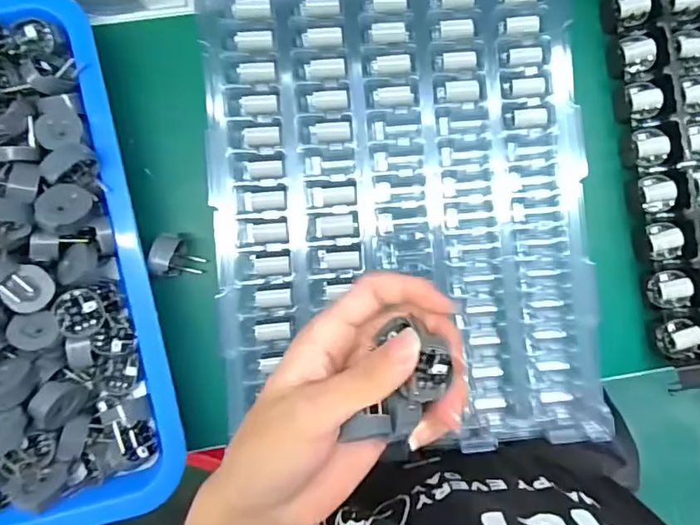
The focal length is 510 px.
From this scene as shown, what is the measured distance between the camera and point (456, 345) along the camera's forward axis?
0.827 ft

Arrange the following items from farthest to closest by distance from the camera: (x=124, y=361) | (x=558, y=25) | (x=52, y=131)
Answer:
1. (x=124, y=361)
2. (x=52, y=131)
3. (x=558, y=25)

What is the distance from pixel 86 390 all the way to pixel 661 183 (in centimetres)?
40.4

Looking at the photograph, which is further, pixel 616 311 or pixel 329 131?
pixel 616 311

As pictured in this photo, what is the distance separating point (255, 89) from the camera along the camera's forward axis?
31.6 centimetres

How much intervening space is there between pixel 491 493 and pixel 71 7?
1.257ft

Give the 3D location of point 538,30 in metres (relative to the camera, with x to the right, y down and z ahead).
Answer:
(0.120, -0.148, 0.303)

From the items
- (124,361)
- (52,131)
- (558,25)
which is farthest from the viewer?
(124,361)

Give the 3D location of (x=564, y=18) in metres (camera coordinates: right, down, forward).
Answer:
(0.137, -0.156, 0.300)

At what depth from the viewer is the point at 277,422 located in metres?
0.238

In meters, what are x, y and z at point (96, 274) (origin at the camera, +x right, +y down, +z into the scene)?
(-0.155, 0.005, 0.348)

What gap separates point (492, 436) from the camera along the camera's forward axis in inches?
12.58

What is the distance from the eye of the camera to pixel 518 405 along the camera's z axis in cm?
32.1

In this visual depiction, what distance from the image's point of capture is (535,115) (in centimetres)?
31.0

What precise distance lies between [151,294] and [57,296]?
2.02 inches

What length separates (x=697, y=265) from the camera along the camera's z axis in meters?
0.319

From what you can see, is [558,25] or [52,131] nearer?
[558,25]

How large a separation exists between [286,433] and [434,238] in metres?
0.144

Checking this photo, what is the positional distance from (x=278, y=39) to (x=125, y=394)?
0.827ft

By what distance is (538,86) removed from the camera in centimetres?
30.7

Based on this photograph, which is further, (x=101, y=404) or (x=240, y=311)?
(x=101, y=404)

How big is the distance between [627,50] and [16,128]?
1.286 ft

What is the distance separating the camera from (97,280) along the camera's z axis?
0.350 m
